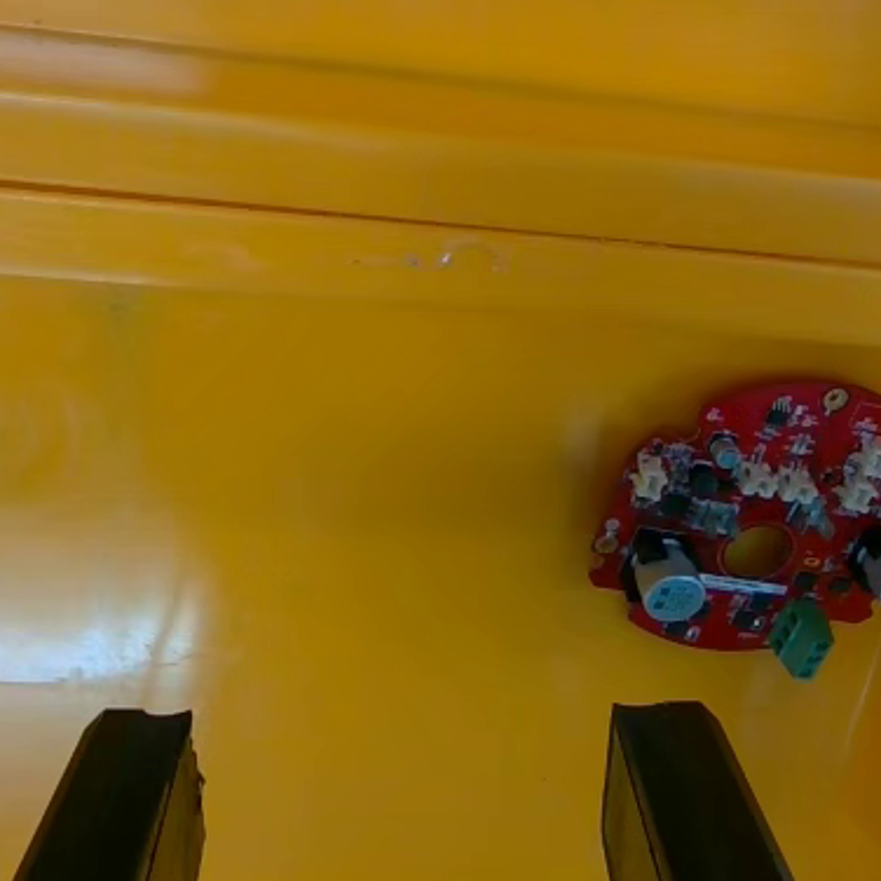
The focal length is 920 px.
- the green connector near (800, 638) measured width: 1.7 cm
